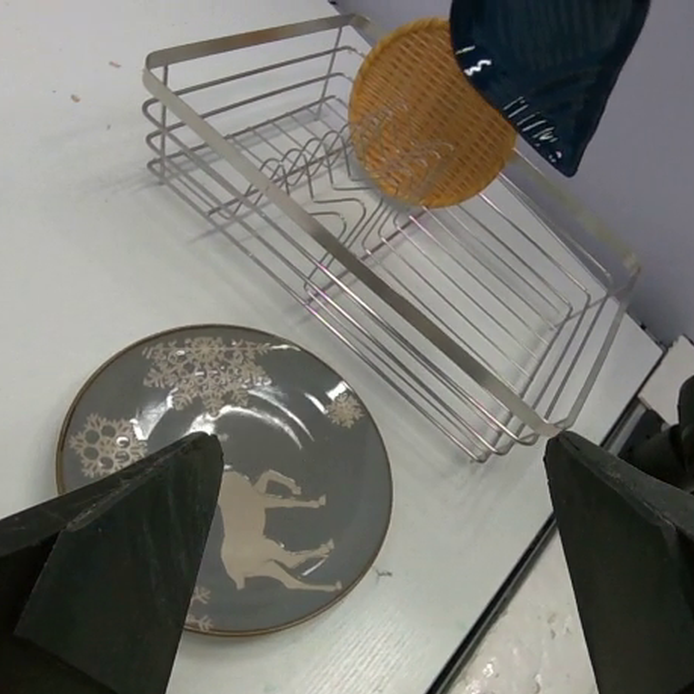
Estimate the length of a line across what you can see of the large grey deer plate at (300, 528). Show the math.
Actual size ≈ 21.0 cm
Edges: (123, 351), (347, 591)
Size in the image = √((347 - 123)² + (591 - 351)²) = 328 px
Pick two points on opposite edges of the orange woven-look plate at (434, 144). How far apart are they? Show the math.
Actual size ≈ 17.4 cm
Edges: (375, 46), (468, 196)
Size in the image = √((468 - 375)² + (196 - 46)²) = 176 px
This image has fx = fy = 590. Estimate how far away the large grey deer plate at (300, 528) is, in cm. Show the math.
Depth = focal length · actual size / size in the image = 590 · 21.0 / 328 = 37.8 cm
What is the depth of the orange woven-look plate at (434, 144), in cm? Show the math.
Depth = focal length · actual size / size in the image = 590 · 17.4 / 176 = 58.3 cm
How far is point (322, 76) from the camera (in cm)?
68.0
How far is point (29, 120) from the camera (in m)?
0.466
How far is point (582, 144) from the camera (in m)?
0.457
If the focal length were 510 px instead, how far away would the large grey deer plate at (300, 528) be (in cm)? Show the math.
Depth = focal length · actual size / size in the image = 510 · 21.0 / 328 = 32.7 cm
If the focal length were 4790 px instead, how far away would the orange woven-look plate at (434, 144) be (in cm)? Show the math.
Depth = focal length · actual size / size in the image = 4790 · 17.4 / 176 = 473.6 cm
